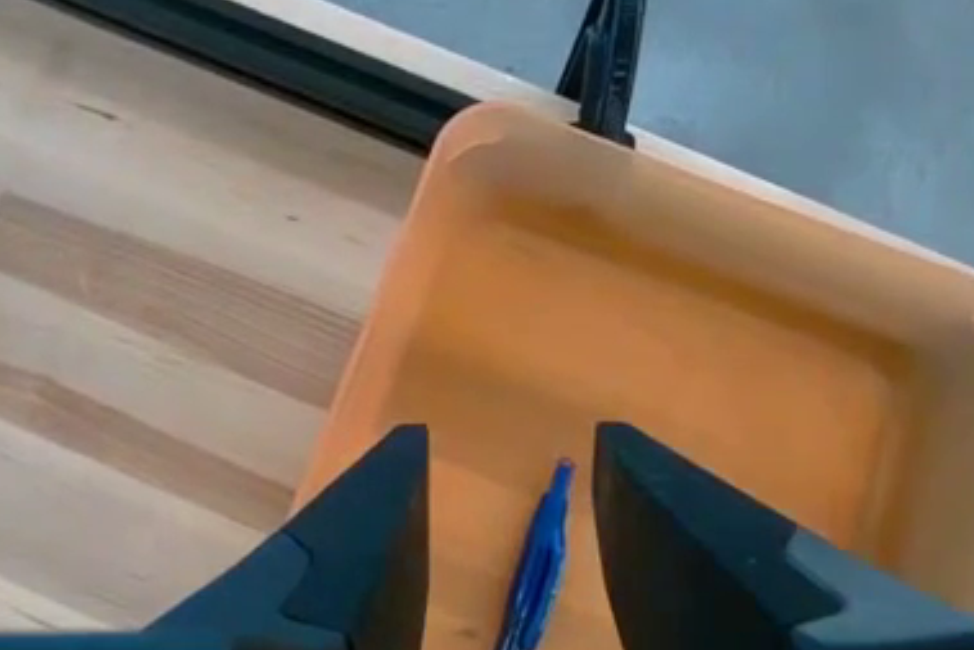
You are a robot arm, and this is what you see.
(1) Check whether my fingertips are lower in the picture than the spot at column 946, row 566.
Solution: no
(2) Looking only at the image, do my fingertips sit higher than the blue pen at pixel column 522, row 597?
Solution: yes
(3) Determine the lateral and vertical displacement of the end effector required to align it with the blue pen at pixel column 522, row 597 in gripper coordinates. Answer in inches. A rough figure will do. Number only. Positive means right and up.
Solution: [1, -5]
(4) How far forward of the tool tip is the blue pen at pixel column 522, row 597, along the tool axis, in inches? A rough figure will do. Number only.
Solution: 5
